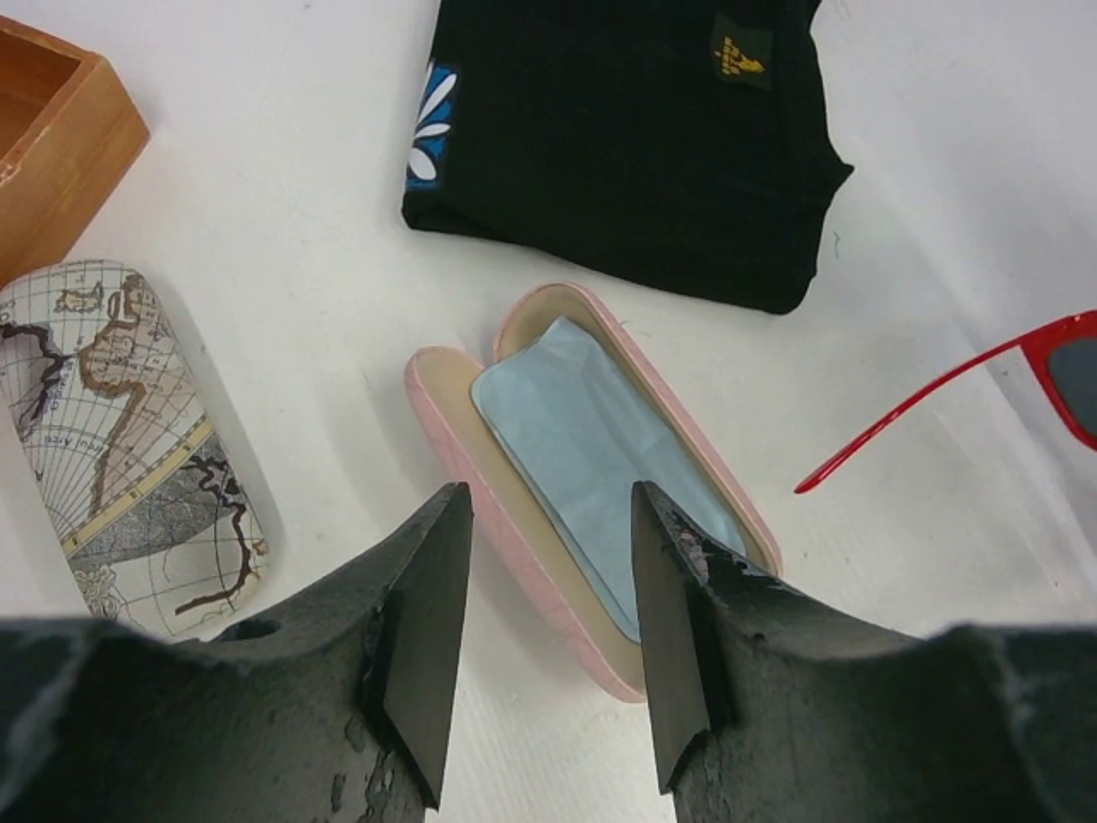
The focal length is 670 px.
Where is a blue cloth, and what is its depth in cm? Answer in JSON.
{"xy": [566, 415], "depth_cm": 29.1}
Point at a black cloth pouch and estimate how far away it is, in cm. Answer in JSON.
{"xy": [641, 141], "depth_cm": 33.8}
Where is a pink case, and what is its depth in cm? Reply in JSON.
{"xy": [439, 376], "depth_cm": 27.3}
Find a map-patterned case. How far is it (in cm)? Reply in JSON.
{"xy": [146, 504], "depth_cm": 23.4}
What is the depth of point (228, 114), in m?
0.331
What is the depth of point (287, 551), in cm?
27.1
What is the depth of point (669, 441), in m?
0.269
